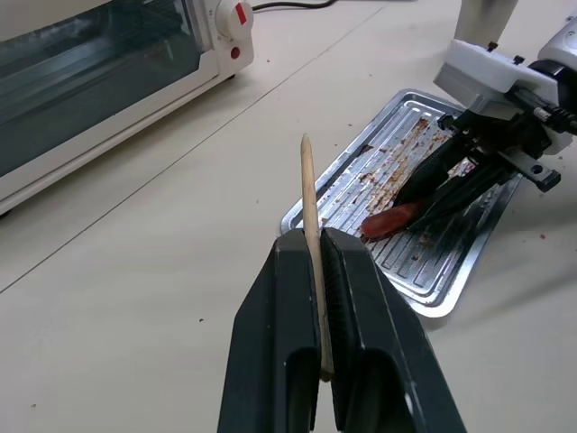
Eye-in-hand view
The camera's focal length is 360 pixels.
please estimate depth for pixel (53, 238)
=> The camera is 30.9 cm from pixel (53, 238).
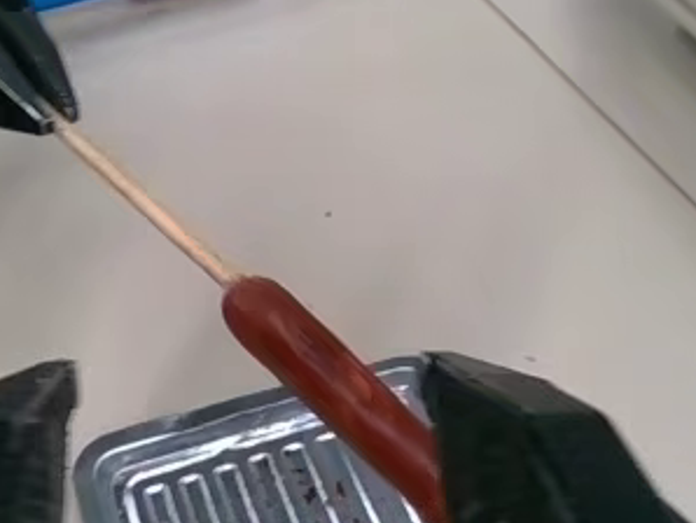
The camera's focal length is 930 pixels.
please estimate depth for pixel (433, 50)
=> The camera is 48.0 cm from pixel (433, 50).
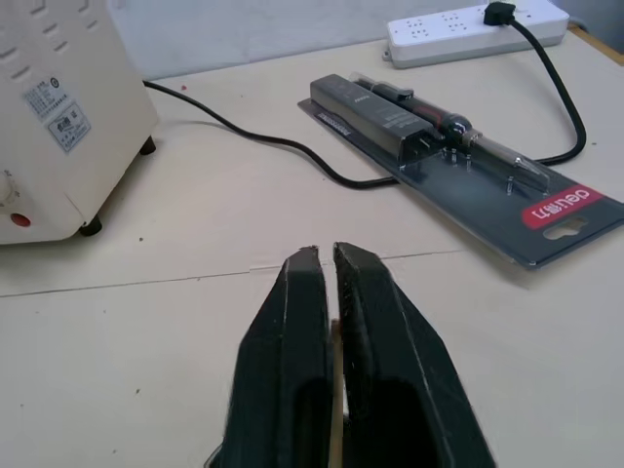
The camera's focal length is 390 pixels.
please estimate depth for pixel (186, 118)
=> The camera is 44.8 cm from pixel (186, 118).
